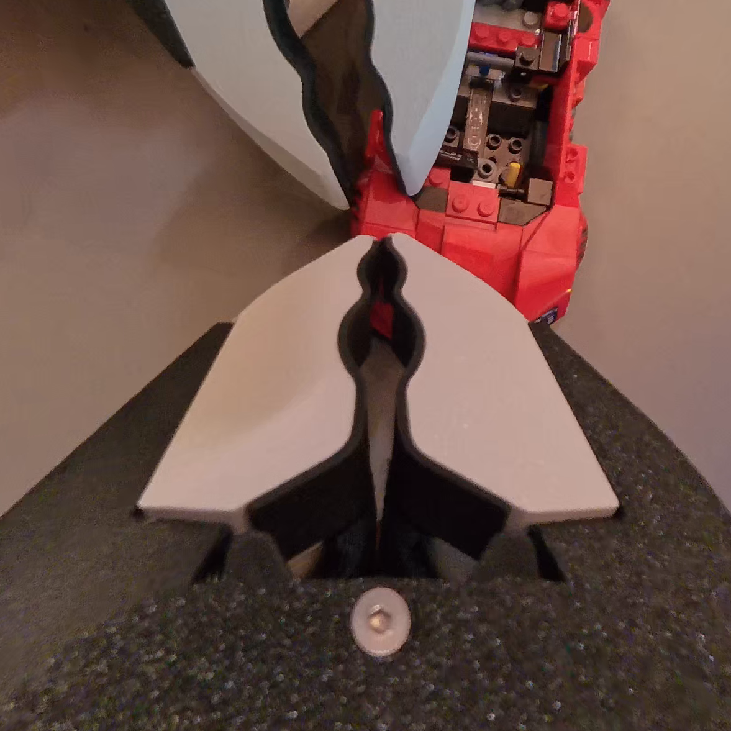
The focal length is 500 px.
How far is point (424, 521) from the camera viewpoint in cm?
8.0

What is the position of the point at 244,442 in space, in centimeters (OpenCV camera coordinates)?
(-1.7, 1.0, 7.6)

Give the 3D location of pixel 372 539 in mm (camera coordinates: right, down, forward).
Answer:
(3, 52, 169)

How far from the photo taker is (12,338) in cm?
16.8

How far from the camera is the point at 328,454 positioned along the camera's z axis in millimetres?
74

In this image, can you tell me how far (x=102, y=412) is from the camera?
0.554ft

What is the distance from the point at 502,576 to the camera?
0.06 m

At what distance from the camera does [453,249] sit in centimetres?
14.4

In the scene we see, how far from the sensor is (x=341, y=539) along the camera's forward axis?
0.17 meters

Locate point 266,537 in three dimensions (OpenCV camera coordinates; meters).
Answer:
(-0.012, 0.020, 0.066)

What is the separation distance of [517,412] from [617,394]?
1.8 centimetres

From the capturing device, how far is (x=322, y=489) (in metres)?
0.07

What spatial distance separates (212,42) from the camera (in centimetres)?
10.5
